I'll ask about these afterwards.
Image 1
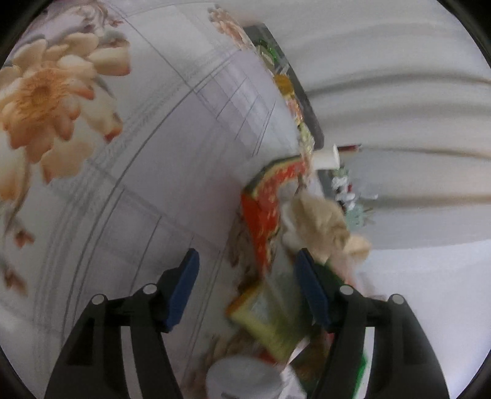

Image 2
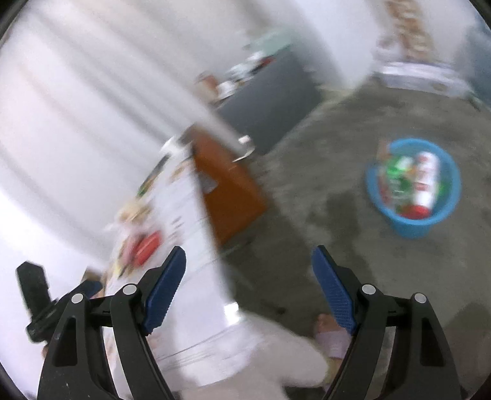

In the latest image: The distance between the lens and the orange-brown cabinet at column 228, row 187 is 32 in.
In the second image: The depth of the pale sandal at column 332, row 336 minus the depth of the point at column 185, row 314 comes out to 8 in.
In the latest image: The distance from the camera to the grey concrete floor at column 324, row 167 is 33 in.
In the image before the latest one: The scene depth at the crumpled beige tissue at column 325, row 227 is 7 in.
